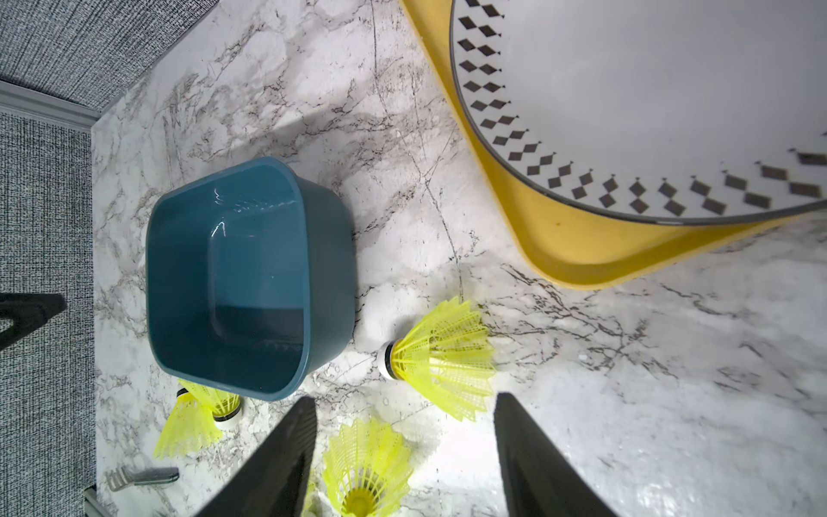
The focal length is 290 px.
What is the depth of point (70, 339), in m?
0.60
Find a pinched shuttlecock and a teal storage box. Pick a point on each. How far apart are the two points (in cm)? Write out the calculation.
Pinched shuttlecock: at (368, 471), depth ~ 21.6 cm
Teal storage box: at (251, 263), depth ~ 32.0 cm
Gap in the image plane ~ 20.0 cm
Depth gap = 32.0 - 21.6 = 10.4 cm
Distance = sqrt(gap in the image plane**2 + depth gap**2) = sqrt(20.0**2 + 10.4**2) = 22.5 cm
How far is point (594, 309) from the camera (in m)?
0.17
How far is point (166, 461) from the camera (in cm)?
42.1
